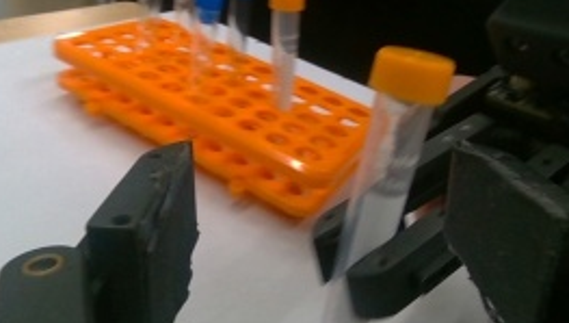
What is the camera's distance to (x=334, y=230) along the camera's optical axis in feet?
0.516

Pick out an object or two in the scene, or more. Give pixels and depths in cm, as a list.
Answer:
- tube (375, 202): 14.3 cm

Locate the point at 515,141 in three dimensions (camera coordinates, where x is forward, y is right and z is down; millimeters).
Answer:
(186, 91, -8)

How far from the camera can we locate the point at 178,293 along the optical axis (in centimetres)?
9.0

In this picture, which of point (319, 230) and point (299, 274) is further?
point (299, 274)

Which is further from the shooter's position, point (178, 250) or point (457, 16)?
point (457, 16)

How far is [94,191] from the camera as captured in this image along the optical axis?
298 millimetres

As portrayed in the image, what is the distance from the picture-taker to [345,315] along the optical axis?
156 mm

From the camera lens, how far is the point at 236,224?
0.302 metres

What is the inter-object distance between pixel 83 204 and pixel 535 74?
0.251m

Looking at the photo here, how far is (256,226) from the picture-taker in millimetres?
305

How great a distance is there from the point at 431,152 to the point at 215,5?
0.528 ft

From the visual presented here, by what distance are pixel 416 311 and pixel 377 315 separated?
142 mm

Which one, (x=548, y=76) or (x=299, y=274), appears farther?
(x=299, y=274)

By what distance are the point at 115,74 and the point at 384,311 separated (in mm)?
270

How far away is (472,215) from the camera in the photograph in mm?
95

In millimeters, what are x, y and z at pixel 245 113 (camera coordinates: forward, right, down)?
(324, -27, -33)

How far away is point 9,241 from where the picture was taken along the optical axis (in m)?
0.249
